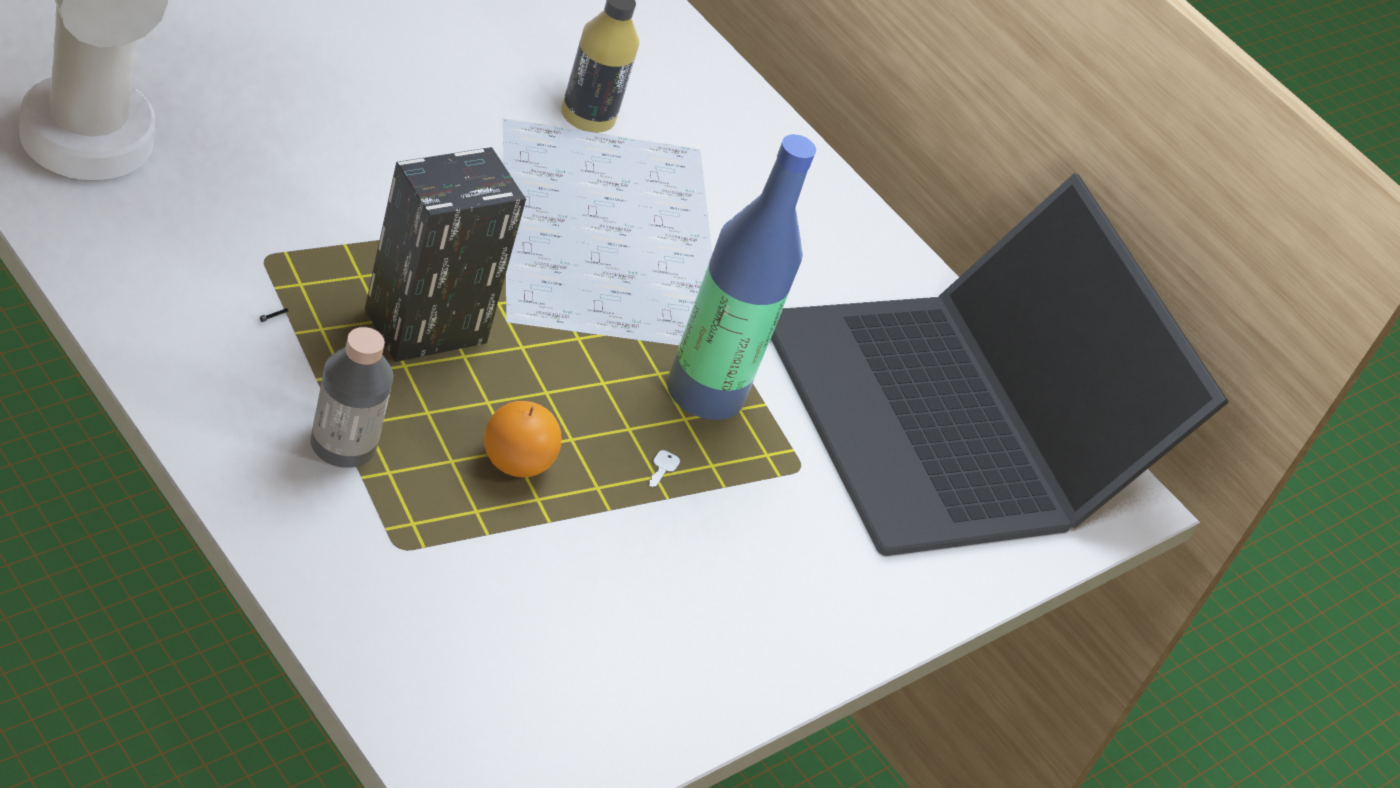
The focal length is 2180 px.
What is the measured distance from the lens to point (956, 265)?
238.4 centimetres

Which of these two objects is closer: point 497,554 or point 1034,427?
point 497,554

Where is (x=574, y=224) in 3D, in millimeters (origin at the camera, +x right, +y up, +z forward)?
(-124, 167, 2146)

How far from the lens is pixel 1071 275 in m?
2.097

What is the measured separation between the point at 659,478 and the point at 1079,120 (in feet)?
1.956

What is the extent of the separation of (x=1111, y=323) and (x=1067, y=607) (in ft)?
1.535

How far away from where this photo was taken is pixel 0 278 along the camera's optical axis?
2919 millimetres

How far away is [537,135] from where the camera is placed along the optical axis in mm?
2226

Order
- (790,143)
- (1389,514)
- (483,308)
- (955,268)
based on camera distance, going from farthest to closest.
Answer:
1. (1389,514)
2. (955,268)
3. (483,308)
4. (790,143)

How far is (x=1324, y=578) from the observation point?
319.2 cm

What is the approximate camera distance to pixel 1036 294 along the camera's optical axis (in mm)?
2119

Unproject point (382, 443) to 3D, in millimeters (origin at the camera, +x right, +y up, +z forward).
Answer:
(-275, -43, 1884)

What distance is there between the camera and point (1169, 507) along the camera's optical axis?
2091mm

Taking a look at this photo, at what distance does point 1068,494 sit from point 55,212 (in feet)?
3.164

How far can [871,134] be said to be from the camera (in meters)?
2.429

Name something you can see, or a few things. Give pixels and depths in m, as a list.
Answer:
- laptop [1001,386]: 2.118 m

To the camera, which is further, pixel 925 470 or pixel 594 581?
pixel 925 470

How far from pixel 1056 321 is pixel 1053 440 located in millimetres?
119
